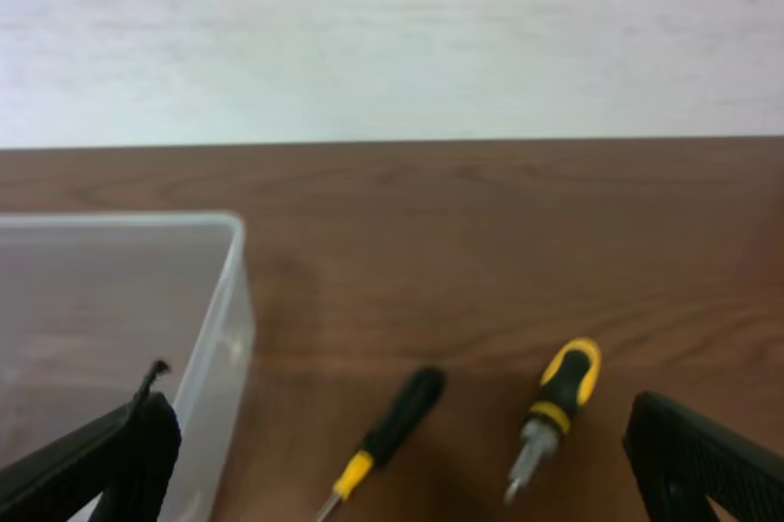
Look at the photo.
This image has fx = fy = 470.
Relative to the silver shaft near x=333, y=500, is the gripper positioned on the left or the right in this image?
right

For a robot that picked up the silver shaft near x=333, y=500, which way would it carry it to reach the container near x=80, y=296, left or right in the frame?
left

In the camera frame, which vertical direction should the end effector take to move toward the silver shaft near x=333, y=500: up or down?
down

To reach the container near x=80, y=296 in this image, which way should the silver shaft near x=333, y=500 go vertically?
up

